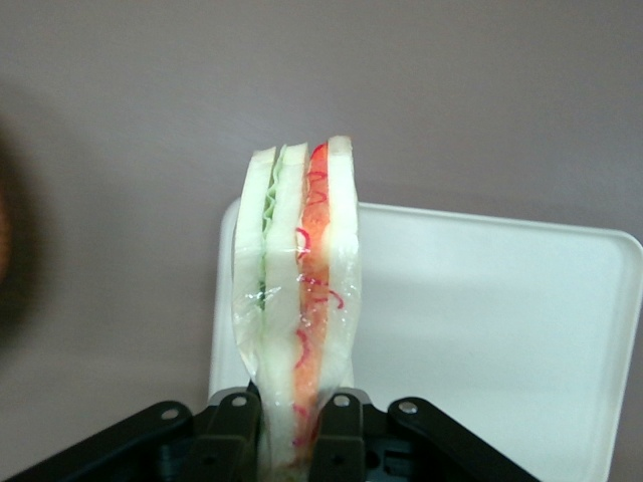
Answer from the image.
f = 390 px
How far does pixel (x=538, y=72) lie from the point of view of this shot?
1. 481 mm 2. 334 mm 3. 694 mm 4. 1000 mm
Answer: 2. 334 mm
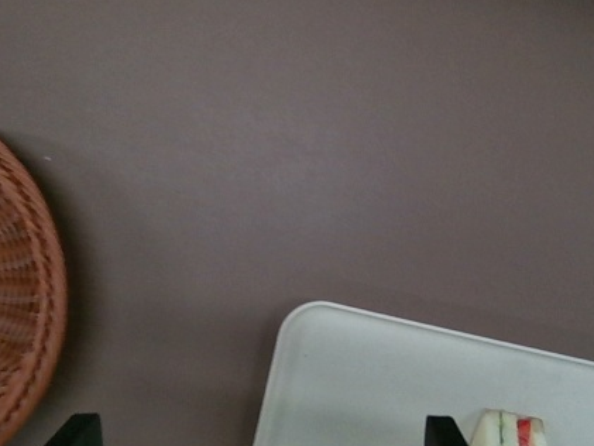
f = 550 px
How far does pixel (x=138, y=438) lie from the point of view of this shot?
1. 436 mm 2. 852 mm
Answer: 1. 436 mm
